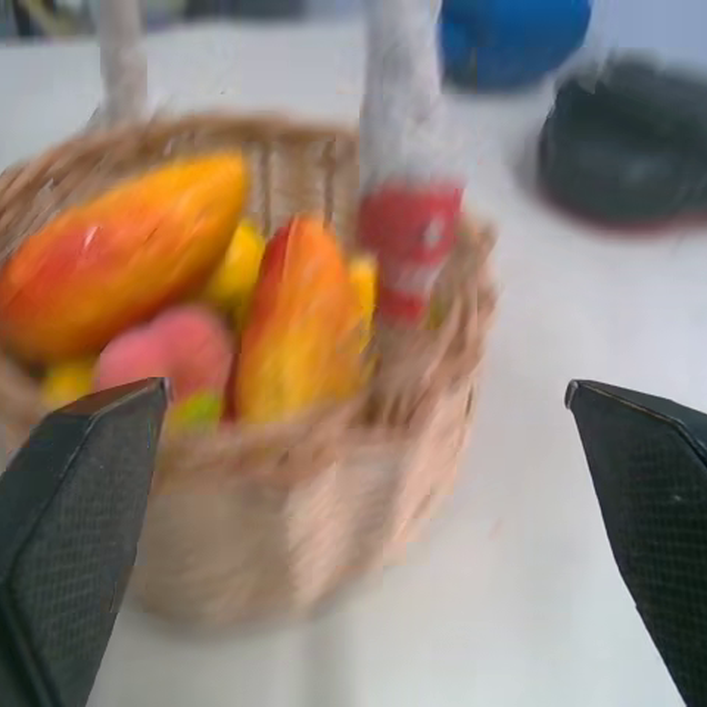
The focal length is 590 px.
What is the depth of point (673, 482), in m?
0.073
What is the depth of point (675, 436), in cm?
7.3
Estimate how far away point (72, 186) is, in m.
0.241
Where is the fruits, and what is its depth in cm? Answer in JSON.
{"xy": [130, 251], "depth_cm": 20.3}
